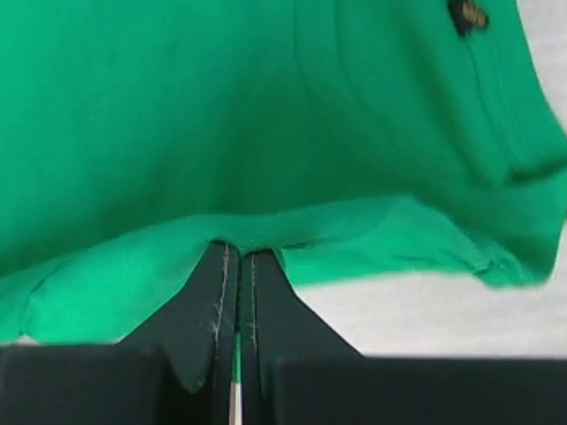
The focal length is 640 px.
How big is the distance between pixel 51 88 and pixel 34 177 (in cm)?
4.7

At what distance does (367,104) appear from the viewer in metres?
0.288

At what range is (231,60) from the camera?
28.7cm

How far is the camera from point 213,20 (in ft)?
0.923

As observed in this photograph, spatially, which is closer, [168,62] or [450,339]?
[168,62]

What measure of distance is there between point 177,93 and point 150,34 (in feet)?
0.096

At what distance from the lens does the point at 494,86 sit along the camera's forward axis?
280 millimetres

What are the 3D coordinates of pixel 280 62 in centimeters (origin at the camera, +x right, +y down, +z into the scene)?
(-0.2, -6.8, 28.5)

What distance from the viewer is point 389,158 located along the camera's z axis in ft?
0.967

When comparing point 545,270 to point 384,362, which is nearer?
point 384,362

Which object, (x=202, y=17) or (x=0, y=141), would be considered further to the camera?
(x=0, y=141)

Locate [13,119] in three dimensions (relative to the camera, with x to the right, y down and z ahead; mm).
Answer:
(-133, -46, 304)

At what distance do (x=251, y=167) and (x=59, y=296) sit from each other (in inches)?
4.57

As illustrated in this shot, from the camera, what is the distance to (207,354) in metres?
0.081

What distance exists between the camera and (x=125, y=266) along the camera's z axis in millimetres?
307

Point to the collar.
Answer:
(319, 18)

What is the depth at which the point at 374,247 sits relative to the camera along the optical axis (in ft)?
0.965

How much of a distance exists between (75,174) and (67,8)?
3.14 inches
